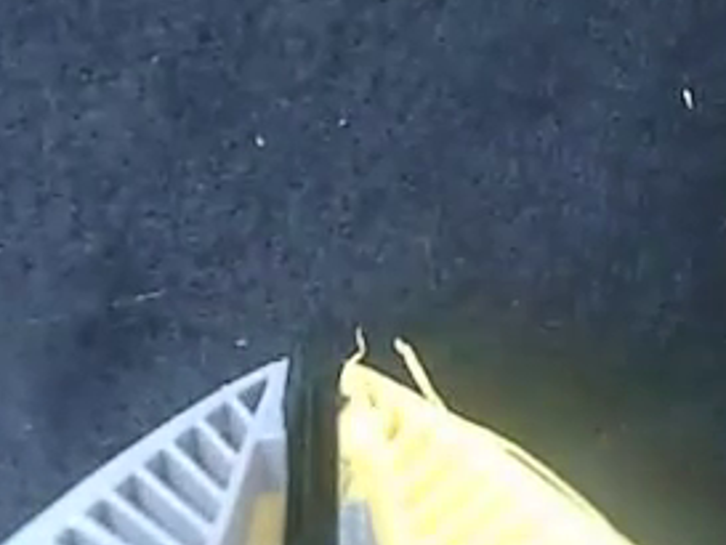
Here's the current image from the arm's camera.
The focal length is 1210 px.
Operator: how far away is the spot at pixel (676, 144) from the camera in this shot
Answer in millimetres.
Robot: Roughly 156 mm.
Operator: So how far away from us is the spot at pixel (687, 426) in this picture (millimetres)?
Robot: Roughly 155 mm.
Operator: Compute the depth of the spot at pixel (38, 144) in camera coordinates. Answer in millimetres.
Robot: Roughly 161 mm.
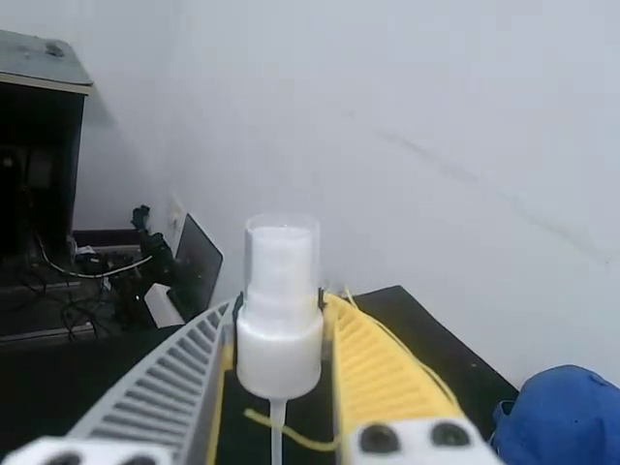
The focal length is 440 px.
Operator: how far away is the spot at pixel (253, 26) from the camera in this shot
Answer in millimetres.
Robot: Roughly 1083 mm.
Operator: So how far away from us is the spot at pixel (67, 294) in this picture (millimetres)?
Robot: Roughly 1545 mm.
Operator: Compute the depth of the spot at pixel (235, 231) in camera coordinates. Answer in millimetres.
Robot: Roughly 1218 mm.
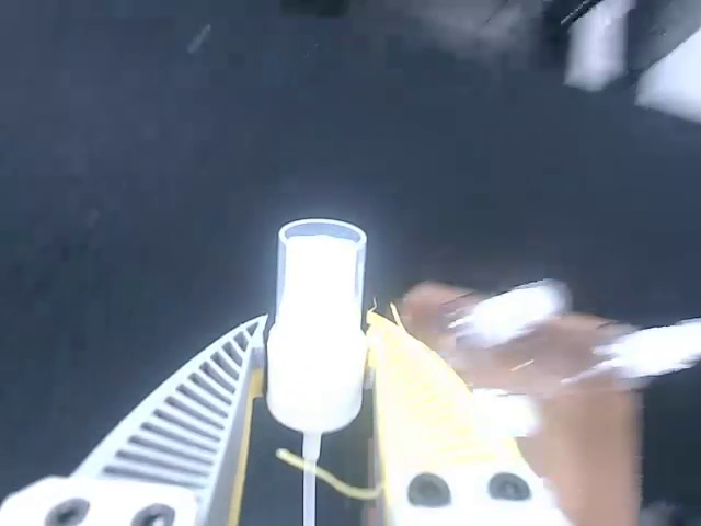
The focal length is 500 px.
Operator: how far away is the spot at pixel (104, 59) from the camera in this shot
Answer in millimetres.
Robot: Roughly 408 mm.
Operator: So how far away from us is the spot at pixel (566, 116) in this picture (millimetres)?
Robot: Roughly 463 mm.
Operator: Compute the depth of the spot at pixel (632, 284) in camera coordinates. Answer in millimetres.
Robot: Roughly 418 mm.
